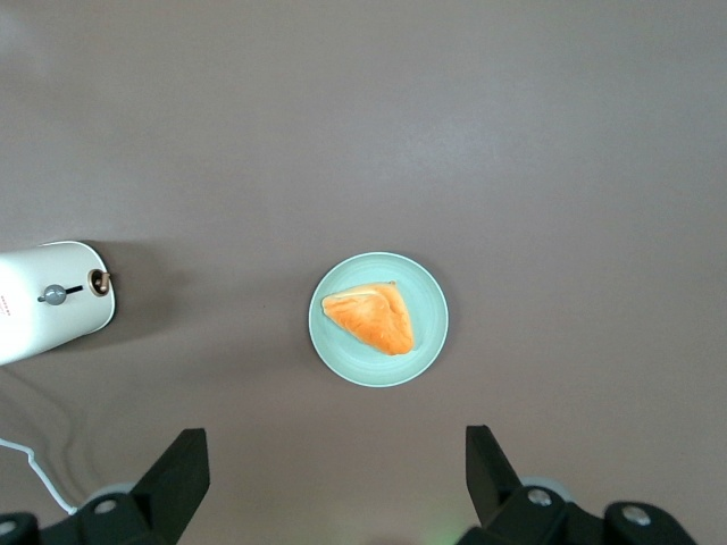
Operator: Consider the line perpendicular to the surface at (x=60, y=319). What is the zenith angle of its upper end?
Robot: 86 degrees
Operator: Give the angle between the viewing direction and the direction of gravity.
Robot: 9 degrees
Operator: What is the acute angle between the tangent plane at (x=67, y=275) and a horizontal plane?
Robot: 90 degrees
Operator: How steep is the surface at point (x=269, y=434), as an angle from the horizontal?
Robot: 0 degrees
